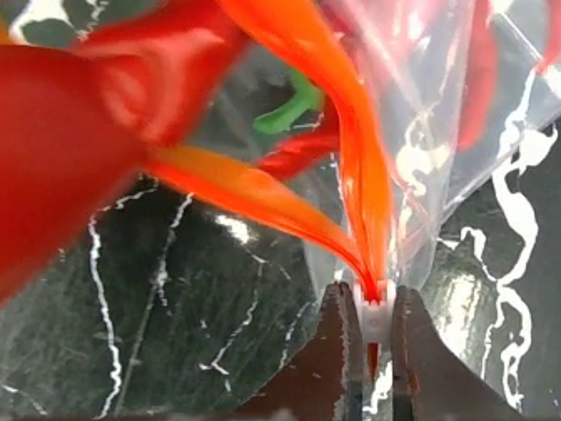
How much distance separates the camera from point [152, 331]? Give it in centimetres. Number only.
22.5
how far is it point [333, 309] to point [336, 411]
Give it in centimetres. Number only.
4.6
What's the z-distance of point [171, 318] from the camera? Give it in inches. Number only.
8.9
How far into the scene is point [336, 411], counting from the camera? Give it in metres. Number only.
0.082
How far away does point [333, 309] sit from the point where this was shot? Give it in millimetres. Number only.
127
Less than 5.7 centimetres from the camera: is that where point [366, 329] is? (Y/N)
N.
